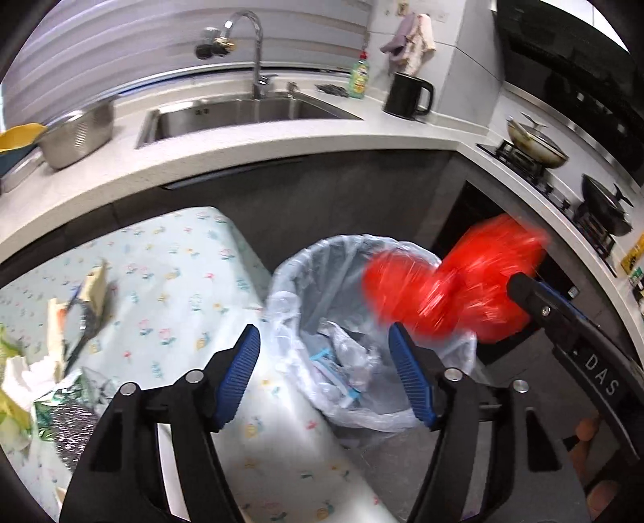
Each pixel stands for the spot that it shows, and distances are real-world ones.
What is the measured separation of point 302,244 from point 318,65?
0.840 metres

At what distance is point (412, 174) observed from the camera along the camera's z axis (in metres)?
0.733

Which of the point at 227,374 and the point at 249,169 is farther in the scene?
the point at 249,169

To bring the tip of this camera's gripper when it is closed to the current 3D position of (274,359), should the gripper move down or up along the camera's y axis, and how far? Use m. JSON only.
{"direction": "down", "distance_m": 0.055}

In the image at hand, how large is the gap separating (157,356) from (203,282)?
0.101 m

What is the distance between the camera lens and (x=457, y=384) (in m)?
0.069

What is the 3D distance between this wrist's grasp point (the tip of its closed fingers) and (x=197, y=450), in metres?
0.094

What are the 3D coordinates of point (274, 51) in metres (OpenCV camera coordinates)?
(-0.196, -0.844, 0.718)

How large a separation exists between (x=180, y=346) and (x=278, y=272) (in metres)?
0.136

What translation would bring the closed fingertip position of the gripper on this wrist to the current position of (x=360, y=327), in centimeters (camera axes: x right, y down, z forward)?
(7.4, 9.4, 33.8)

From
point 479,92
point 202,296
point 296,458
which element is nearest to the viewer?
point 296,458

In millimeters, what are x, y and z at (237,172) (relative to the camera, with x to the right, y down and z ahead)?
(-161, -166, 427)

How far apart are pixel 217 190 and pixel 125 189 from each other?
0.592 ft

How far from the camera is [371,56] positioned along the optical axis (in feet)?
2.772

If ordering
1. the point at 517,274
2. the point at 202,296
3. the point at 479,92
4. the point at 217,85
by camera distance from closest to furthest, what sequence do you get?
the point at 517,274 < the point at 202,296 < the point at 217,85 < the point at 479,92

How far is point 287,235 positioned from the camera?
2.077 feet

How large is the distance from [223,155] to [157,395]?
0.402 metres

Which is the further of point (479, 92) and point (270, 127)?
point (479, 92)

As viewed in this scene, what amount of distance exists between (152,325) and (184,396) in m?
0.203

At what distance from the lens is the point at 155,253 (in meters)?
0.276

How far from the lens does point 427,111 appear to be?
0.705 m

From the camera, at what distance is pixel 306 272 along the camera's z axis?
0.309 metres

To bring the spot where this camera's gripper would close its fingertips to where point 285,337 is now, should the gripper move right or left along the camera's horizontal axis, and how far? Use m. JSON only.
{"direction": "left", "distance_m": 0.034}

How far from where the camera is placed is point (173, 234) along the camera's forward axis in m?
0.304

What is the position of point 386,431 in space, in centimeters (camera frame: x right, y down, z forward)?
(5.6, 14.9, 17.5)

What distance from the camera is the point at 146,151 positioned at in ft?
1.131
